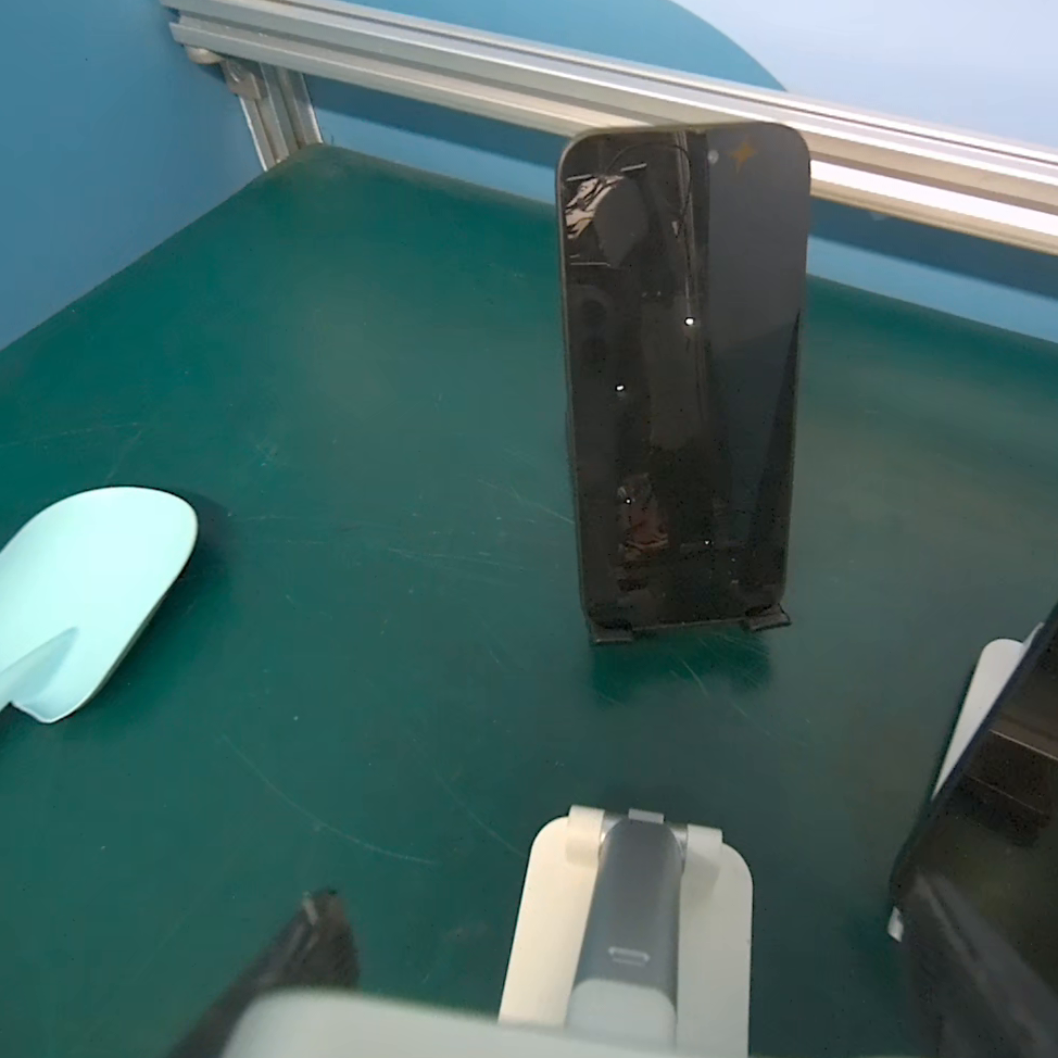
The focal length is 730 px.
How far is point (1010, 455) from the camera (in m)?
0.33
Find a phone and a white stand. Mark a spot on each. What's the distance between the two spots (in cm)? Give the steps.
Phone: pixel (682, 203), depth ≈ 20.1 cm
White stand: pixel (566, 846), depth ≈ 20.7 cm
Offset in the image plane ≈ 17.1 cm
Depth offset = 20.7 - 20.1 = 0.6 cm
Total distance = √(offset in the image plane² + depth offset²) = √(17.1² + 0.6²) = 17.1 cm
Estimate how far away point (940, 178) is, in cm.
32.4
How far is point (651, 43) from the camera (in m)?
0.39
